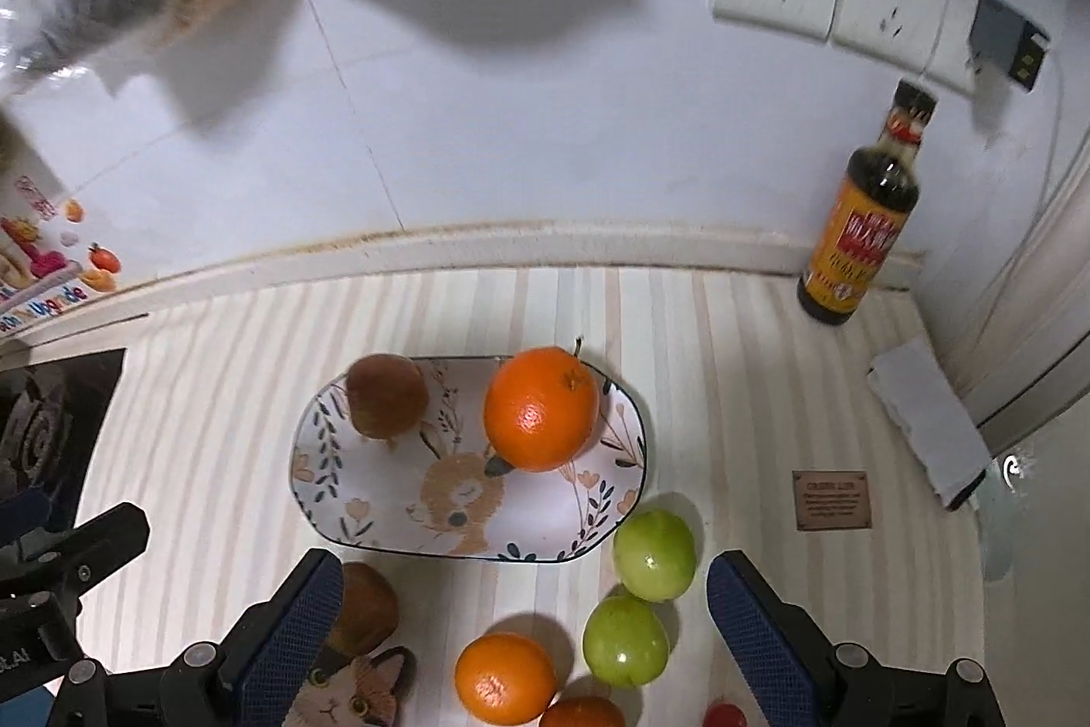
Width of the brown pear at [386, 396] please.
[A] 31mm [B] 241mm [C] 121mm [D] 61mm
D
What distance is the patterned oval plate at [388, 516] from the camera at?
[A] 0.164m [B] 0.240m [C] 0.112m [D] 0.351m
D
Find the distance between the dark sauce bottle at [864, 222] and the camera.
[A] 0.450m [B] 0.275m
B
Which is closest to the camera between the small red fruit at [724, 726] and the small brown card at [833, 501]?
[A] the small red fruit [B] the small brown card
A
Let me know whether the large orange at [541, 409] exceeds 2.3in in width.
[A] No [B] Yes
B
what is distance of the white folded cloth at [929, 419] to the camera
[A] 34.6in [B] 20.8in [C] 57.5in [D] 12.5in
D
